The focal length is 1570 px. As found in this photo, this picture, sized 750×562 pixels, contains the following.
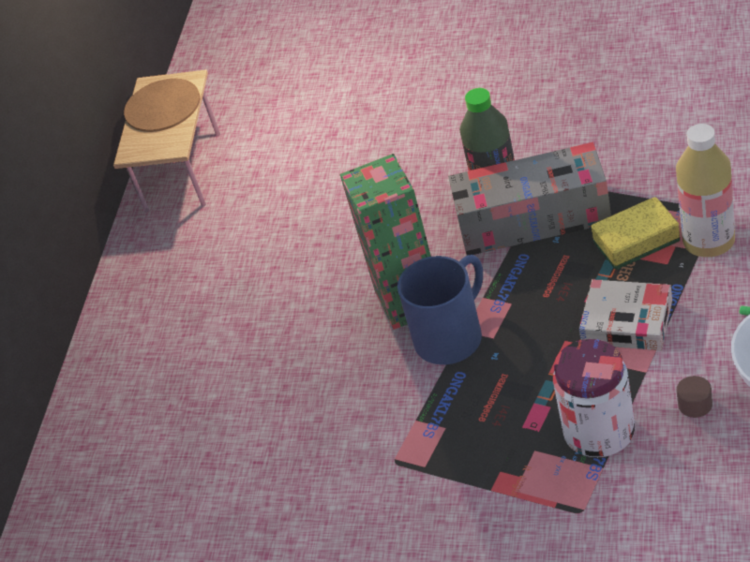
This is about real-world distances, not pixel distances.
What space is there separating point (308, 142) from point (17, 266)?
0.473 meters

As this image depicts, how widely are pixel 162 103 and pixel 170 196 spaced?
0.408ft

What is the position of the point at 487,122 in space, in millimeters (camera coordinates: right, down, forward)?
(133, -189, 1871)

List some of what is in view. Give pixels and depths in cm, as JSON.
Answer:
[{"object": "jar", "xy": [593, 398], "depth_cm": 159.2}, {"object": "mug", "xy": [449, 320], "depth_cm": 174.5}]

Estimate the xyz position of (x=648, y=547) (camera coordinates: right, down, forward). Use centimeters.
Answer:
(27.3, 26.7, 157.4)

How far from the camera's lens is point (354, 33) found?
2.265 metres

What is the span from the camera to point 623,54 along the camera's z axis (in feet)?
6.918

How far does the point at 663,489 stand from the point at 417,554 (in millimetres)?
262

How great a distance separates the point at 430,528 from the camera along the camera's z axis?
1644 millimetres

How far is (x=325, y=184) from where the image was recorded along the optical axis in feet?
6.734

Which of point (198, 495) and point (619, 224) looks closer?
point (198, 495)

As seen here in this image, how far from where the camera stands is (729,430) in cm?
165.2

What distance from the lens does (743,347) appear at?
1.687 metres

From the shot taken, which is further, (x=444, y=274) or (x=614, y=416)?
(x=444, y=274)

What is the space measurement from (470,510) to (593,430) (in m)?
0.155

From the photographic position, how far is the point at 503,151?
189.9 cm

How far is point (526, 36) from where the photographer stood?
7.150 feet

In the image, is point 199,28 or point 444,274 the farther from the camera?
point 199,28
